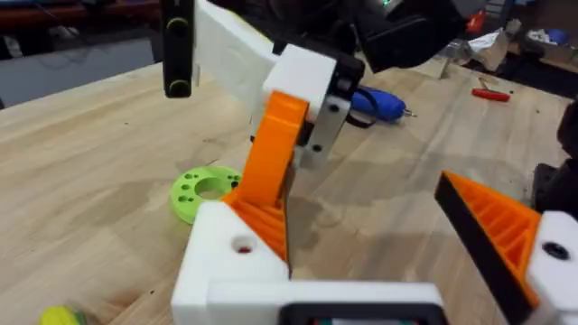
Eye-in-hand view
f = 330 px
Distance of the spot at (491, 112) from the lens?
26.5 in
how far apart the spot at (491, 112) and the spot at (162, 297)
27.2 in
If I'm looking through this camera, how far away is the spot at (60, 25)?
47.8 in
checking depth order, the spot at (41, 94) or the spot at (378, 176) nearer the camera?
The spot at (378, 176)
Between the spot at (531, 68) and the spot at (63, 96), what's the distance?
72.2 in
